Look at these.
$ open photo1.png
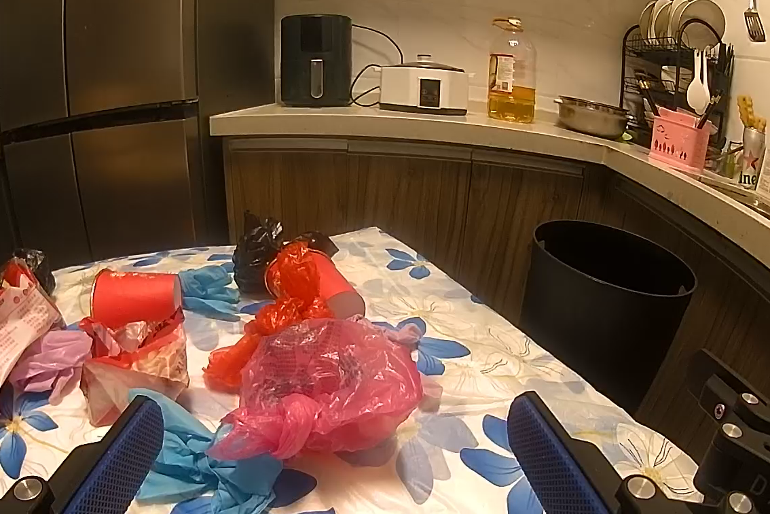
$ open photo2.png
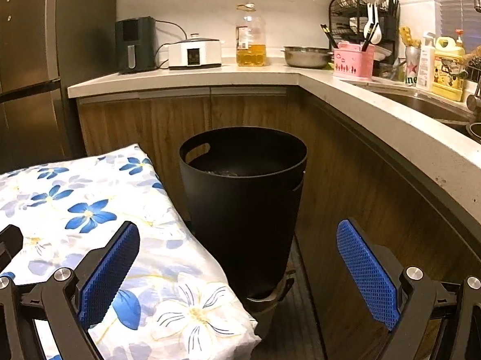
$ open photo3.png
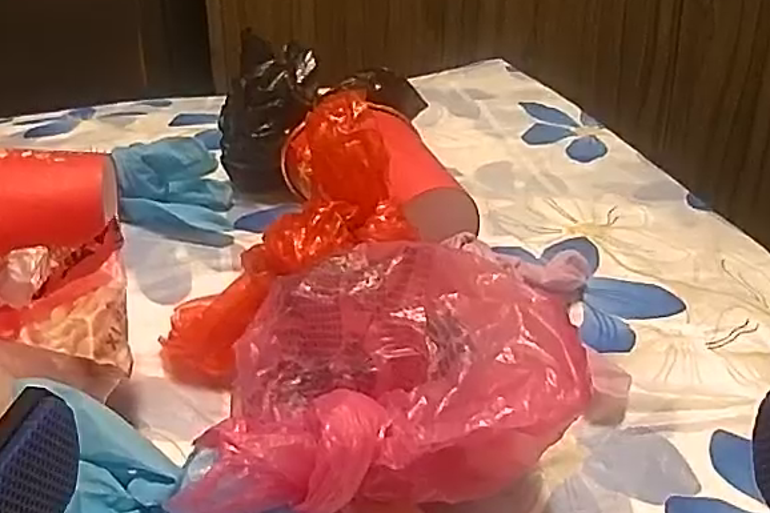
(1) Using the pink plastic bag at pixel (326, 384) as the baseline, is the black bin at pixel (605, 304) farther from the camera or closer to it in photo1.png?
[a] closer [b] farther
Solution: b
